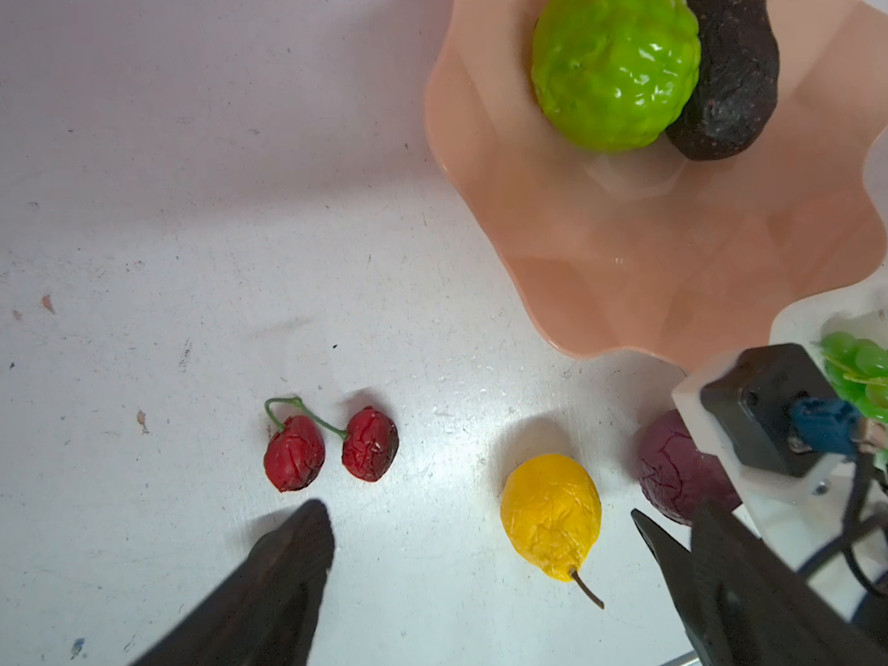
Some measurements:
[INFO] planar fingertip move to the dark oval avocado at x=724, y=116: Right 0.107 meters and up 0.060 meters.
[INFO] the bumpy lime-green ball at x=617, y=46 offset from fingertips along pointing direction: 0.135 meters.
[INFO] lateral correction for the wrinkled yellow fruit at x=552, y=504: Right 0.024 meters.
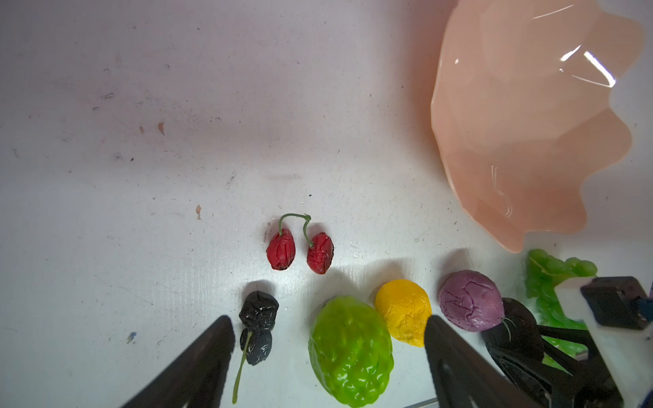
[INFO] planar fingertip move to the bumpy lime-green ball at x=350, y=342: Right 0.020 meters and down 0.086 meters.
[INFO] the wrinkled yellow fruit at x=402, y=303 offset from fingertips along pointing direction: 0.088 meters.
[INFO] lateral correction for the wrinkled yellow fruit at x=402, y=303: Right 0.072 meters.
